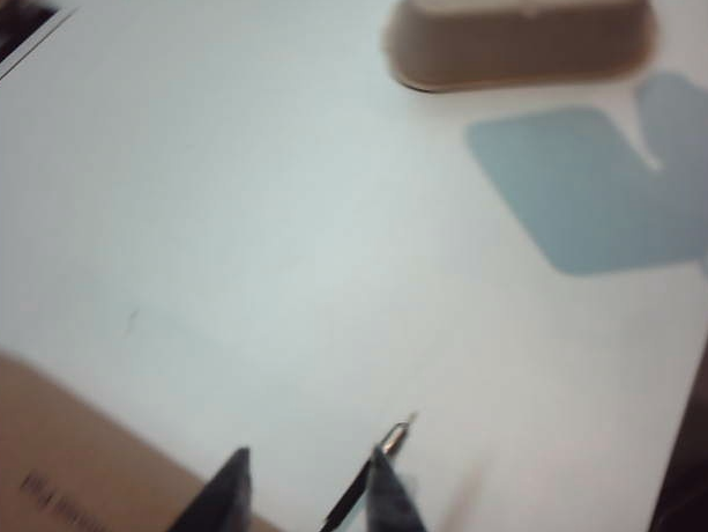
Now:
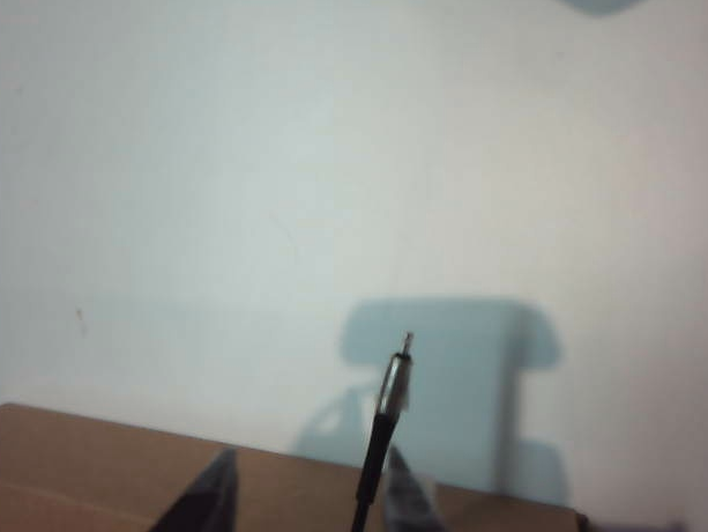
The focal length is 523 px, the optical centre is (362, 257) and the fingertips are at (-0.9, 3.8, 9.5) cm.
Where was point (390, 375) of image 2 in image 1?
[393, 433]
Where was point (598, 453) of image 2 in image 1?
out of view
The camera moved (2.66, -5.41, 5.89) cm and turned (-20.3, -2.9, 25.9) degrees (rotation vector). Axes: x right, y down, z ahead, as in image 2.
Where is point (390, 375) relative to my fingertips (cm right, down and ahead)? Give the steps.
In image 1: (393, 433)
Lens distortion: small
Without the rotation = (393, 433) rotated by (20.3, 2.9, -25.9) degrees = (448, 213)
Parallax in y = 213 − 375 = -162 px
Pixels from centre = 213 − 257 = -44 px
Depth = (focal length × move down − pixels from centre × move ahead) ÷ parallax = (523 × (-5.41) − (-44) × 5.89) ÷ (-162) = (-2829.43 − (-259.16)) ÷ (-162) = -2570.27 ÷ (-162) = 15.9 cm
Right of the camera = (x − centre x) × depth ÷ focal length = (390 − 362) × 15.9 ÷ 523 = 0.9 cm
Down from the camera = (y − centre y) × depth ÷ focal length = (375 − 257) × 15.9 ÷ 523 = 3.6 cm
From the fingertips = (right, down, depth) − fingertips = (0.9, 3.6, 15.9) − (-0.9, 3.8, 9.5) = (1.8, -0.2, 6.4) cm
If I closed now, would that point be between the fingertips? no
